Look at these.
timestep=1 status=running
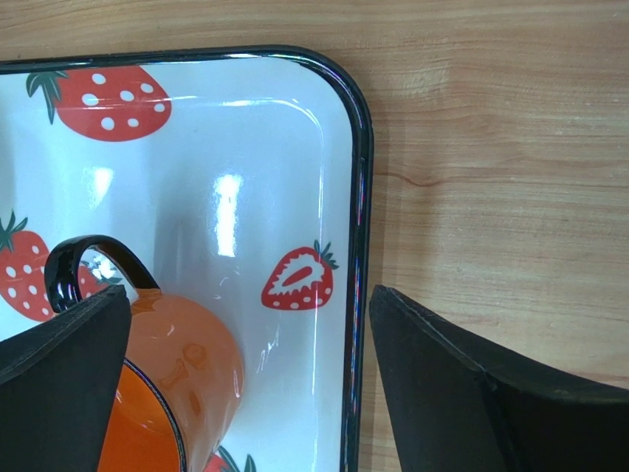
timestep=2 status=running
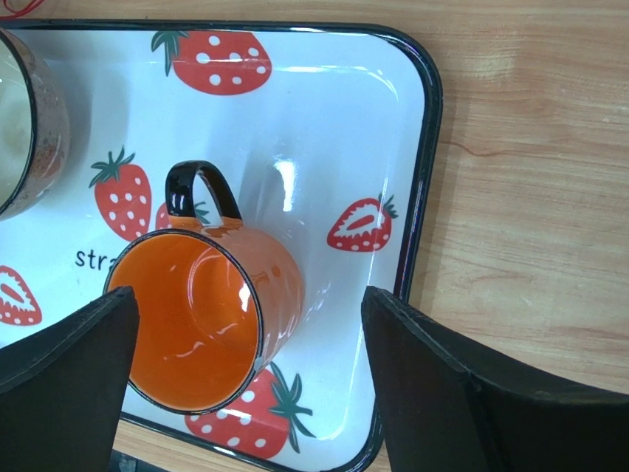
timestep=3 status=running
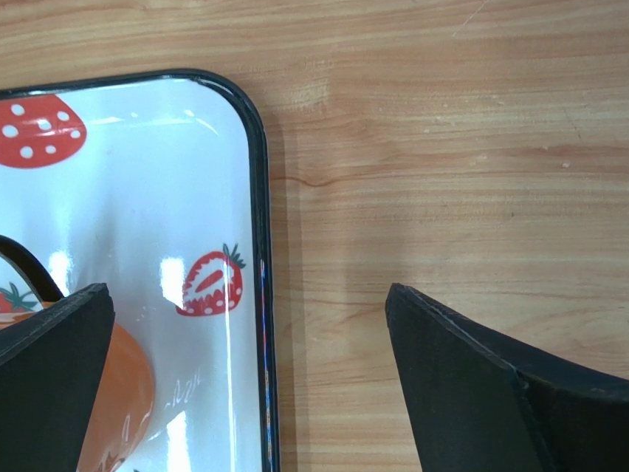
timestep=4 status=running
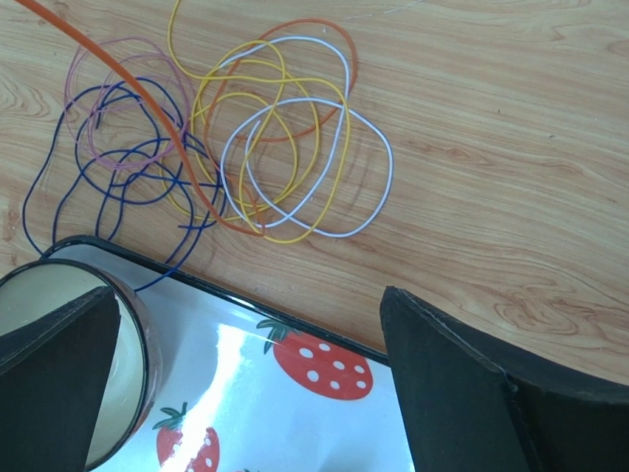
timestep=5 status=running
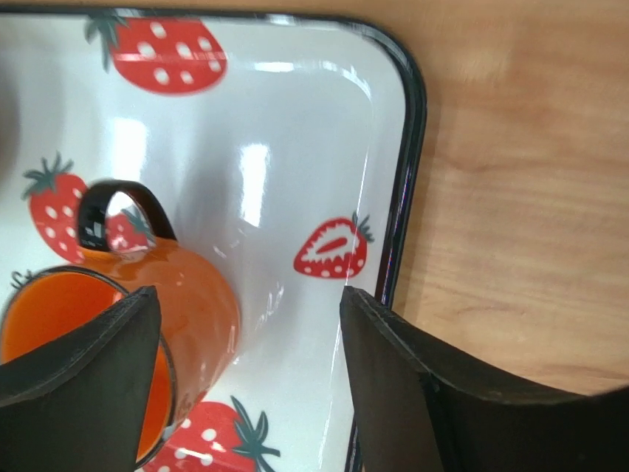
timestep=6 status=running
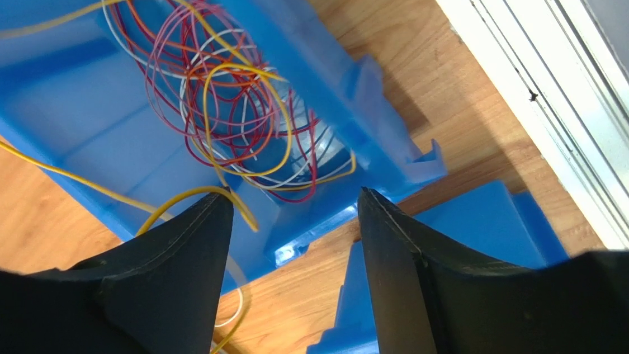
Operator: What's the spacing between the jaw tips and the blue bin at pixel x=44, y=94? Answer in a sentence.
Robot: Distance from the claw tips to the blue bin at pixel x=44, y=94 is estimated at 16.3 cm.
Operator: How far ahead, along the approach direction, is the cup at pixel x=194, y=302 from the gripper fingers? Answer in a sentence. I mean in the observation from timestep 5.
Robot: Looking down the gripper's axis, the fingertips are behind the cup at pixel x=194, y=302 by 3.4 cm.
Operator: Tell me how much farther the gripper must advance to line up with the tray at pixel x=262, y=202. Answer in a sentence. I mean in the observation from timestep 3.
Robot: Moving straight along its axis, the tool tip reaches the level of the tray at pixel x=262, y=202 after 7.7 cm.
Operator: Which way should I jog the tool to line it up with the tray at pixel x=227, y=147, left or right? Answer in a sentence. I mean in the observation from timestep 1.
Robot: To grasp the tray at pixel x=227, y=147, the jaws have to slide left.
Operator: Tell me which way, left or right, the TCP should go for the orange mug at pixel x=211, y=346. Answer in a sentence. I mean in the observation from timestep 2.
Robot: With the gripper as reference, the orange mug at pixel x=211, y=346 sits to the left.
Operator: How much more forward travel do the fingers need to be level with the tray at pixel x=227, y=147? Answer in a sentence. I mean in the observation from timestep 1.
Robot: Measured along the approach axis, the fingertips are short of the tray at pixel x=227, y=147 by 10.3 cm.
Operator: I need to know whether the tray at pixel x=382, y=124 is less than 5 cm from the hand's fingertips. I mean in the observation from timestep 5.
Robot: No.
